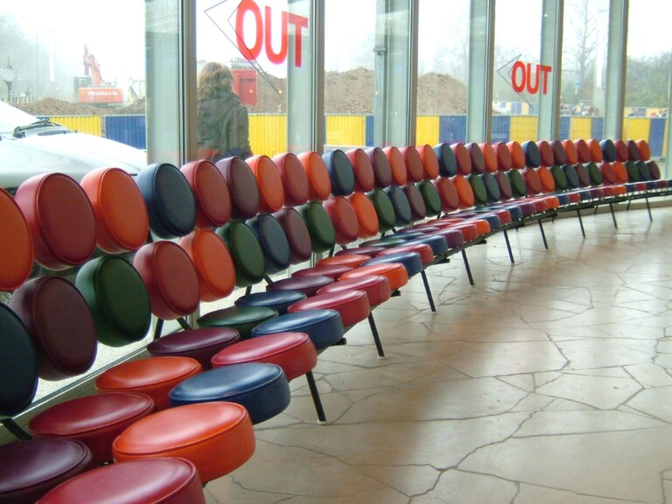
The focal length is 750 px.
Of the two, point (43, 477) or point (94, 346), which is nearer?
point (43, 477)

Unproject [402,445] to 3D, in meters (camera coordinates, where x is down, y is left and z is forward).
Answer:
(0.74, -0.25, 2.87)

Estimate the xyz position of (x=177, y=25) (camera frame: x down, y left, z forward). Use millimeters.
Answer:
(-1224, 859, 4055)

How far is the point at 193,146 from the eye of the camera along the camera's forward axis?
416 centimetres

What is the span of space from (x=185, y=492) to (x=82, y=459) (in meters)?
0.39

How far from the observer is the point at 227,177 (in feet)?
12.2

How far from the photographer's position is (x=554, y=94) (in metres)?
9.86

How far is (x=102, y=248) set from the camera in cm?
283

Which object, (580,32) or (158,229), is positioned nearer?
(158,229)

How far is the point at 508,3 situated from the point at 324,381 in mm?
6746

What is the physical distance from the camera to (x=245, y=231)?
3.80m

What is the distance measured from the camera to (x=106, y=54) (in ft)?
12.0

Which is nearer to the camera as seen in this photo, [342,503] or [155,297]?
[342,503]

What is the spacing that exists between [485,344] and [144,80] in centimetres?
235

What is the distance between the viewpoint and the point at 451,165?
6.53 meters

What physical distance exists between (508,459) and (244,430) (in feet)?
4.00

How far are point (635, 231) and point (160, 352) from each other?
24.4 feet

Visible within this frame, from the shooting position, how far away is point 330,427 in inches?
121

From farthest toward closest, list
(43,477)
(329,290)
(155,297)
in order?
(329,290) → (155,297) → (43,477)

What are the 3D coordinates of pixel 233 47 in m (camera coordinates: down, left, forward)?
(-1.32, 0.66, 4.82)

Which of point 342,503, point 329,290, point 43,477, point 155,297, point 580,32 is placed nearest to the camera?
point 43,477

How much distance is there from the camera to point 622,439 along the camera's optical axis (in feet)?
9.51

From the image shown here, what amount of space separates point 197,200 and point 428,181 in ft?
10.1
